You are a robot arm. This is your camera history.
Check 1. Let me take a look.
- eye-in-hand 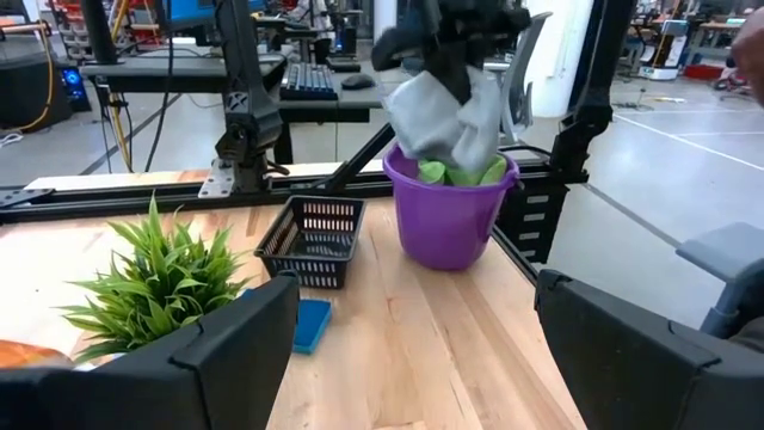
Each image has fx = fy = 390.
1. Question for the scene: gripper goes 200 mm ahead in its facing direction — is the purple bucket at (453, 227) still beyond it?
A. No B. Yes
B
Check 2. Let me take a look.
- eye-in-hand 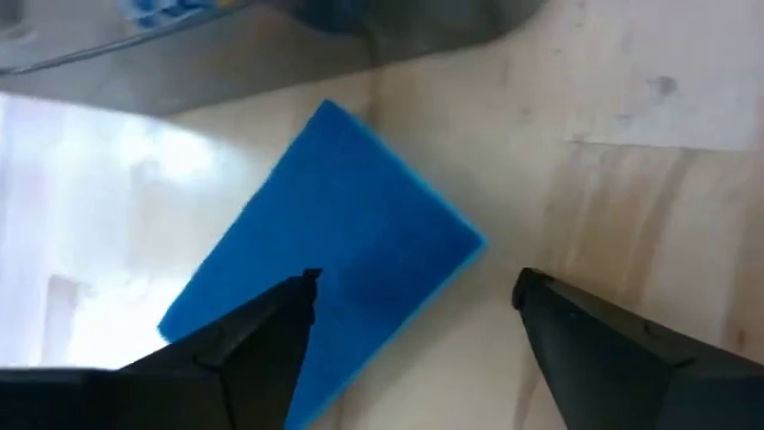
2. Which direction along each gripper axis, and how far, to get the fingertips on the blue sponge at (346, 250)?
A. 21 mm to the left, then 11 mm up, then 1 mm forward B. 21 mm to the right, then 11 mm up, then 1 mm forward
A
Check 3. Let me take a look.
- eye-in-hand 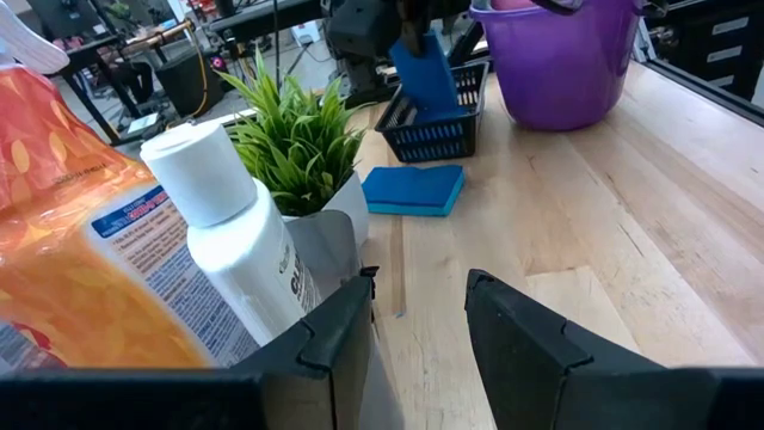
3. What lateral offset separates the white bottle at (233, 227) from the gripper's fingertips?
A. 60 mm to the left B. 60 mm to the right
A
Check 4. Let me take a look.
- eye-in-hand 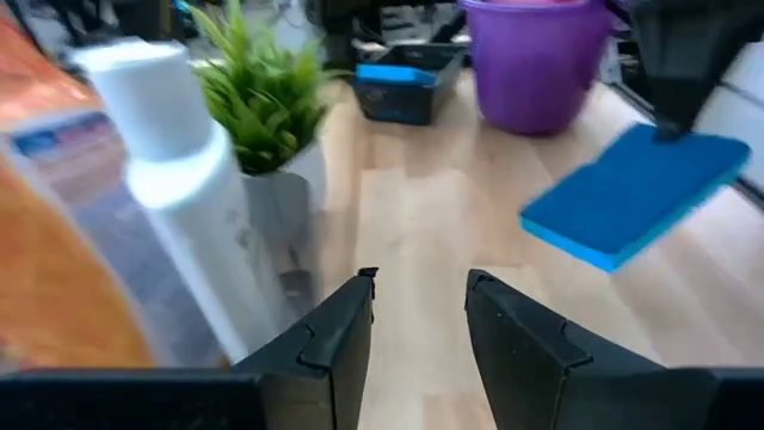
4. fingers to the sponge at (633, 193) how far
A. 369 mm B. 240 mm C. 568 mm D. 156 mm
D
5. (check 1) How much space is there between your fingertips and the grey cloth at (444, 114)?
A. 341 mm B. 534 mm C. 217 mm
A
